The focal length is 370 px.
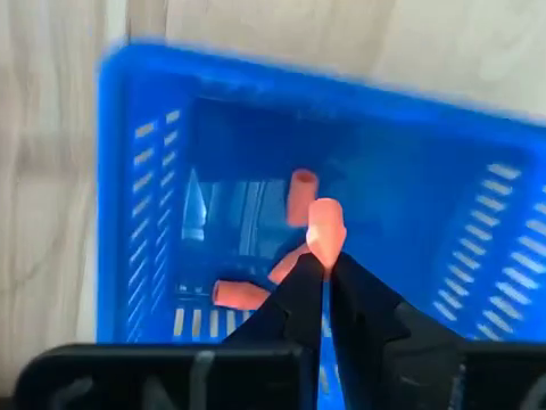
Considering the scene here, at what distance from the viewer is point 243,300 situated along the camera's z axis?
0.514ft

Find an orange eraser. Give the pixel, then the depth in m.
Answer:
(325, 223), 0.105 m

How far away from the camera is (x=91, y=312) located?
0.162 meters

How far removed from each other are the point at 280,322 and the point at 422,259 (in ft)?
0.412

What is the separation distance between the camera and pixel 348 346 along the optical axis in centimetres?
7.6

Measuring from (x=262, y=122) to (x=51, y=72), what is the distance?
71mm

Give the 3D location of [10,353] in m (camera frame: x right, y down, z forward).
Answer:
(-0.113, 0.064, 0.165)

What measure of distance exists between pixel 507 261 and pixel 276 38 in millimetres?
124

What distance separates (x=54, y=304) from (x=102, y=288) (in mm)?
86

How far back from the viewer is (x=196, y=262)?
156 millimetres

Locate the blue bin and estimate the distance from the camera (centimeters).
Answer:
[145, 216], 10.6 centimeters

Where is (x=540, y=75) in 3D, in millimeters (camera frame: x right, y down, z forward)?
(114, -55, 149)

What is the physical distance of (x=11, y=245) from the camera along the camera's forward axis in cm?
14.6

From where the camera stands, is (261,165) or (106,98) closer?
(106,98)

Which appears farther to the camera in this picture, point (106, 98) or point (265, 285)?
point (265, 285)

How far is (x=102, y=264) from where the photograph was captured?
9.0 centimetres

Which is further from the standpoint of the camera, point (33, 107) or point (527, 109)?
point (527, 109)

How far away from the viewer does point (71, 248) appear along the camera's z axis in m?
0.150

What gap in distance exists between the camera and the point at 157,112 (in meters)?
0.101
